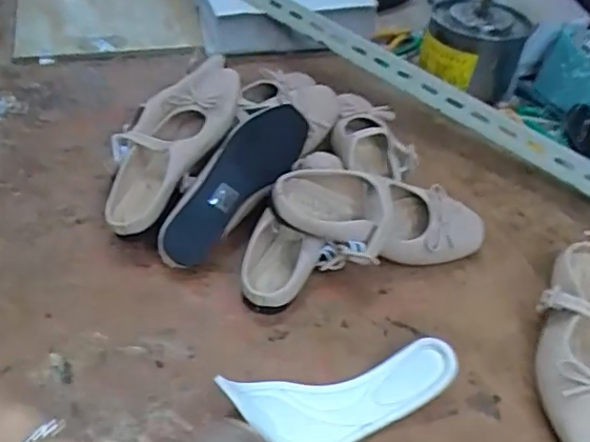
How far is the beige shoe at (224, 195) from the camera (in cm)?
65.4
